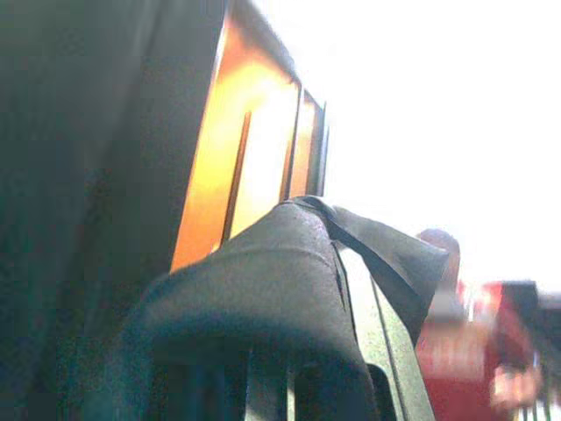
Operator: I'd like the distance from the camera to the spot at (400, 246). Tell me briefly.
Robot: In camera coordinates, the spot at (400, 246) has a depth of 116 millimetres.
